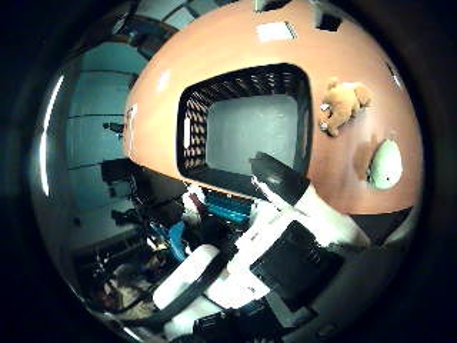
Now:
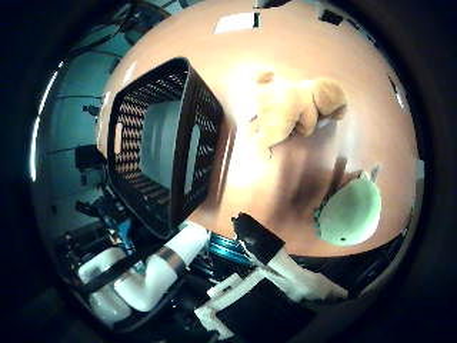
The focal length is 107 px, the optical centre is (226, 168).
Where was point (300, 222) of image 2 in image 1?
[360, 181]
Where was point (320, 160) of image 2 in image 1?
[363, 135]
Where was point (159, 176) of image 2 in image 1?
[236, 165]
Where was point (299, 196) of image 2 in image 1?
[356, 161]
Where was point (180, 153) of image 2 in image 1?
[313, 125]
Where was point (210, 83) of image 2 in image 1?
hidden
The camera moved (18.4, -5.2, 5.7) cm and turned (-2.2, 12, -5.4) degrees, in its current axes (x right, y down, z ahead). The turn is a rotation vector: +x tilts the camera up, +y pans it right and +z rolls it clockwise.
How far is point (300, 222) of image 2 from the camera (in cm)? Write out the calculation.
In image 1: (360, 181)
Lens distortion: too large to triangulate
Depth by eye ≈ 19.4 cm
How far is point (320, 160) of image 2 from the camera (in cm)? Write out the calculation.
In image 1: (363, 135)
Lens distortion: too large to triangulate
Depth by eye ≈ 16.8 cm
